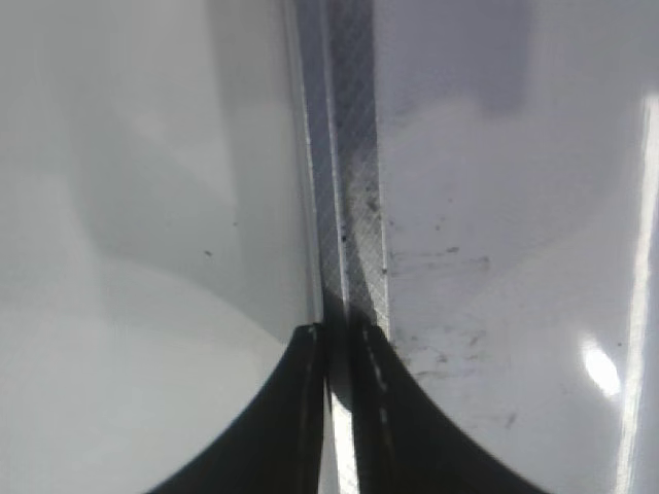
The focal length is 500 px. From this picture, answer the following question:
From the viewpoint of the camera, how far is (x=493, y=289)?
12.3 centimetres

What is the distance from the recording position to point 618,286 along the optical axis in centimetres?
12.9

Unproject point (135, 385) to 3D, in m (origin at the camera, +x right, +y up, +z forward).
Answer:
(-0.046, -0.037, 0.121)

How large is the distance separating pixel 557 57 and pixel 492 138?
22mm

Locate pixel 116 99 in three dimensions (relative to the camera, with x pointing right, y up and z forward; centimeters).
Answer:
(-4.3, 2.6, 10.3)

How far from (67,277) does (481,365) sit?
100mm

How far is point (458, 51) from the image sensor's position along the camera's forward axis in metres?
0.106

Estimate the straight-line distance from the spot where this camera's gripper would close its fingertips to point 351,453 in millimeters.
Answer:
25

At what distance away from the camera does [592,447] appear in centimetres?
14.4

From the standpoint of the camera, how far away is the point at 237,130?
4.29 inches

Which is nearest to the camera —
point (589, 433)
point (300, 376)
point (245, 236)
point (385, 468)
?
point (385, 468)

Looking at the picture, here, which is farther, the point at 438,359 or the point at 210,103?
the point at 438,359

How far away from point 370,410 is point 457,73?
70 millimetres

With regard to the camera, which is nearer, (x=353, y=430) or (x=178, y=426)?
(x=353, y=430)

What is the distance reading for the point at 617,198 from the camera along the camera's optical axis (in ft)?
0.400

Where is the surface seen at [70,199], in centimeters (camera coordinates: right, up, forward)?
(-5.4, 0.6, 10.6)

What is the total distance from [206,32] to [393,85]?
3.9cm

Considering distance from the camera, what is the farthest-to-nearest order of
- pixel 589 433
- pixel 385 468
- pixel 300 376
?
pixel 589 433 → pixel 300 376 → pixel 385 468

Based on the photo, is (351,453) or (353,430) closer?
(353,430)

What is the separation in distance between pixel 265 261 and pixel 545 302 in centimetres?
7.0

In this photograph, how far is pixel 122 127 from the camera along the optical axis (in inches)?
4.10

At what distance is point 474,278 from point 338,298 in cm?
3.4

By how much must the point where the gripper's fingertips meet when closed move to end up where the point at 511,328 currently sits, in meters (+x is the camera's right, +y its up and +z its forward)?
(0.043, 0.007, 0.007)

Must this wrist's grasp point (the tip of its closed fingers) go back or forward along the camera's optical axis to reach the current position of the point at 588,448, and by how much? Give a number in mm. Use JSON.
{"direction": "forward", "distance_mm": 24}

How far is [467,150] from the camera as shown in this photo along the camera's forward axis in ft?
0.367

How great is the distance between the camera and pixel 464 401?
0.433ft

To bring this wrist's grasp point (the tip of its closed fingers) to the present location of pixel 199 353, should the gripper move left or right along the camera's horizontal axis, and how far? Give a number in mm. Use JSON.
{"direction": "left", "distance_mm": 34}
